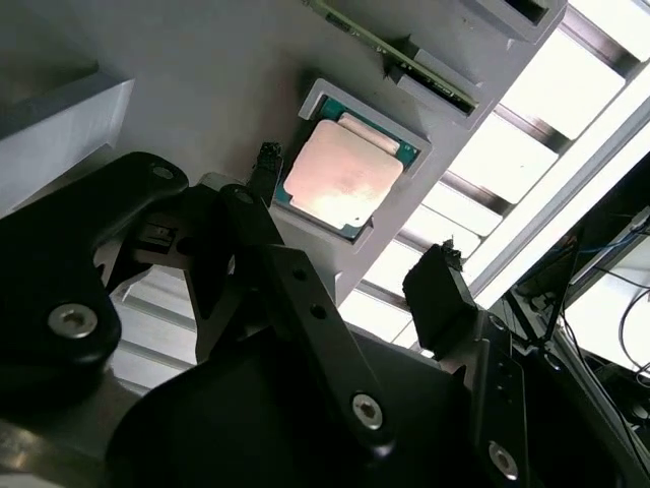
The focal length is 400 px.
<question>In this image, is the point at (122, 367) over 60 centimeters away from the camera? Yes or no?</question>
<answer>No.</answer>
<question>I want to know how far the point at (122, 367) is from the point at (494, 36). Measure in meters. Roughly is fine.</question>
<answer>~0.29 meters.</answer>
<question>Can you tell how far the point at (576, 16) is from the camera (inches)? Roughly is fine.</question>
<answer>~6 inches.</answer>
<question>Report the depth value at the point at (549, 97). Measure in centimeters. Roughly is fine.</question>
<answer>~18 centimeters.</answer>
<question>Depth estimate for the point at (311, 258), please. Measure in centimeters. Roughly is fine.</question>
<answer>~22 centimeters.</answer>
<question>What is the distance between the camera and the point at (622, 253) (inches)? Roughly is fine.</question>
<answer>~43 inches.</answer>
